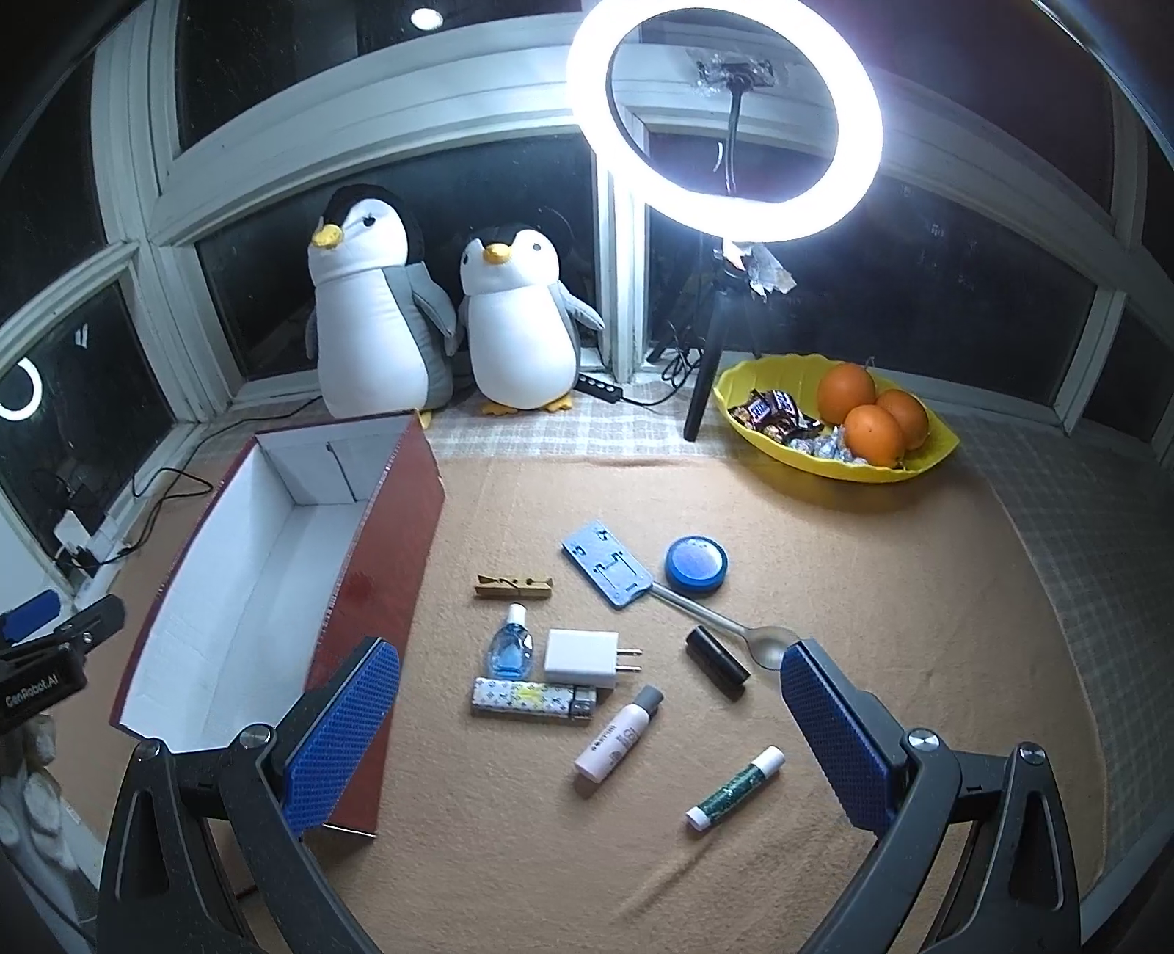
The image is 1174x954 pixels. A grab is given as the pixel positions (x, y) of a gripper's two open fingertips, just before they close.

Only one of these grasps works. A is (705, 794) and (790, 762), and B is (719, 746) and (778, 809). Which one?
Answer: B

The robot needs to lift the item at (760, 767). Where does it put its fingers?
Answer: [[717, 769], [753, 811]]

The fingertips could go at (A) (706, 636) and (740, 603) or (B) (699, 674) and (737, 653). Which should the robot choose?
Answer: B

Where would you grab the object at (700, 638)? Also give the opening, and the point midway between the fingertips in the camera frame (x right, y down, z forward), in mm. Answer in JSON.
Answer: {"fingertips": [[698, 677], [733, 646]], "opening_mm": 36, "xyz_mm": [88, 105, 295]}

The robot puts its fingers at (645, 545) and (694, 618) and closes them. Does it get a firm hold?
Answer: No

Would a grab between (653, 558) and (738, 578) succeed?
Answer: Yes

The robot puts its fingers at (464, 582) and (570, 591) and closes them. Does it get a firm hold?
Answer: Yes

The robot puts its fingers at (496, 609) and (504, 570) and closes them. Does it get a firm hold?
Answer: Yes

